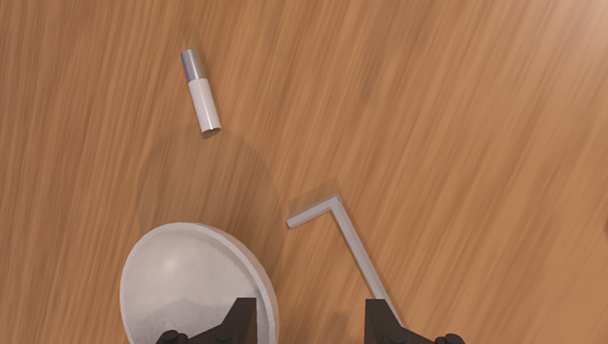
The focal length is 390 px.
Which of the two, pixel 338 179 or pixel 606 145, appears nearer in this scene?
pixel 606 145

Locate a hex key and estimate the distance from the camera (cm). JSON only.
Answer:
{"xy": [350, 238], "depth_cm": 18.4}

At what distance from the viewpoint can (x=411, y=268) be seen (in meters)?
0.180

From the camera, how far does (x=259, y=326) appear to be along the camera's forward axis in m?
0.208

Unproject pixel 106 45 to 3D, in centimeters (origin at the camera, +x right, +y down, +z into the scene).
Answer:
(-12.2, -7.8, 23.9)

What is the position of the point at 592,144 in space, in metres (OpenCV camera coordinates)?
(0.111, -0.011, 0.149)

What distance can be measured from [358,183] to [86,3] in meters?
0.204

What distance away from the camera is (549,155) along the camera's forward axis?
0.154 meters

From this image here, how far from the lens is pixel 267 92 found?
200 millimetres

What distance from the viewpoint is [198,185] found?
0.222 metres

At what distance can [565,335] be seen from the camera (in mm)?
158

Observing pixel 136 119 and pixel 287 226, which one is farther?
pixel 136 119

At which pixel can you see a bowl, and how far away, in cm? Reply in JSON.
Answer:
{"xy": [191, 284], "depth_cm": 22.6}

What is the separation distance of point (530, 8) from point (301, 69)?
9.9cm

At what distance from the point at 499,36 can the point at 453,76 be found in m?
0.023

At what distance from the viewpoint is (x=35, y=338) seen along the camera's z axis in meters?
0.294

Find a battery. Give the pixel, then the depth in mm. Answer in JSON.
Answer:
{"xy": [200, 90], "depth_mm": 204}

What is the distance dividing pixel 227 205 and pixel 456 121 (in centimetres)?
12.5

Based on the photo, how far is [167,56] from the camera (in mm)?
222

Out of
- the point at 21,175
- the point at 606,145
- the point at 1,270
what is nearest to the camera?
the point at 606,145
